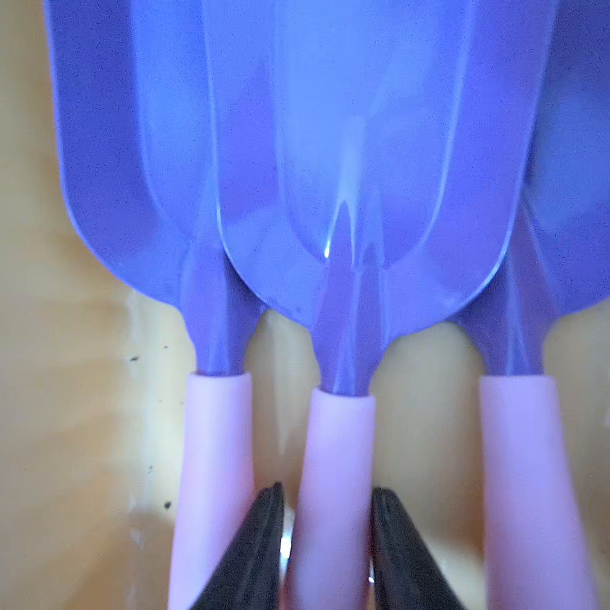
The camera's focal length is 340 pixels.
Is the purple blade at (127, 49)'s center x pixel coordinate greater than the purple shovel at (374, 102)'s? No.
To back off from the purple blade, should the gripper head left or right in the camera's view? Right.
